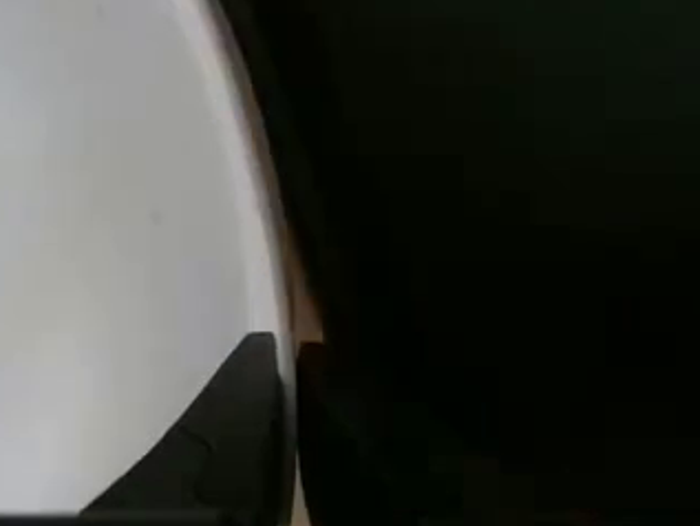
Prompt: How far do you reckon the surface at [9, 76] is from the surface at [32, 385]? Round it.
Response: 3 inches

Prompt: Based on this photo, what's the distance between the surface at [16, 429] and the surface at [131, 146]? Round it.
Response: 3 inches

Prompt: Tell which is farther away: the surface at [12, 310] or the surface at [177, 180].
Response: The surface at [12, 310]

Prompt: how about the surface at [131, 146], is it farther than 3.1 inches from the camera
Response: Yes

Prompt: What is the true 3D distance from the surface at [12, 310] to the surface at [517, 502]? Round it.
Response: 5 inches

